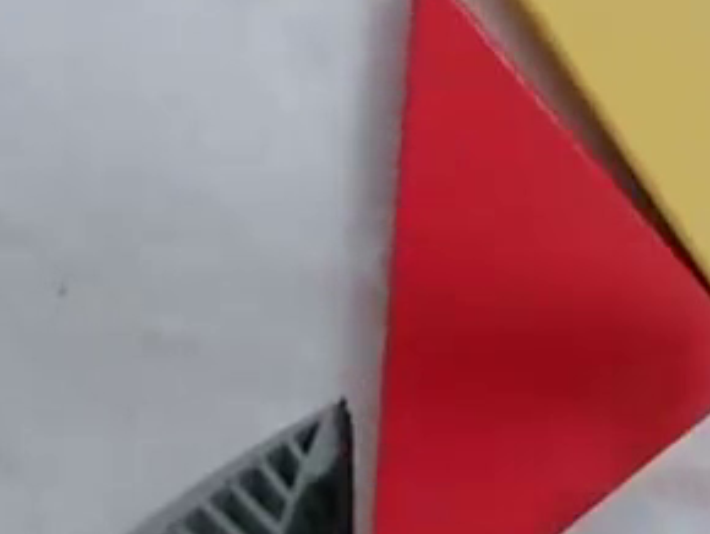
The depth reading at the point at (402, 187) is 14 cm.
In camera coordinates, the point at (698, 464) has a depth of 15 cm.
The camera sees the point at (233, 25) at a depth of 14 cm.
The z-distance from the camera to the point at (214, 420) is 15 cm.
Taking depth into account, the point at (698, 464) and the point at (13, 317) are 9 cm apart.
